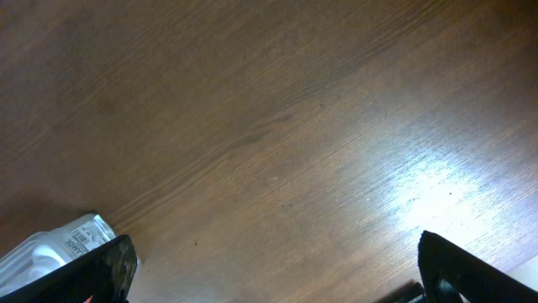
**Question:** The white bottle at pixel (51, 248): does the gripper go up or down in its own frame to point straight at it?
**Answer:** down

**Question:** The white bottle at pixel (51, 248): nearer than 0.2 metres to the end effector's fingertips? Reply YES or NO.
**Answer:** NO

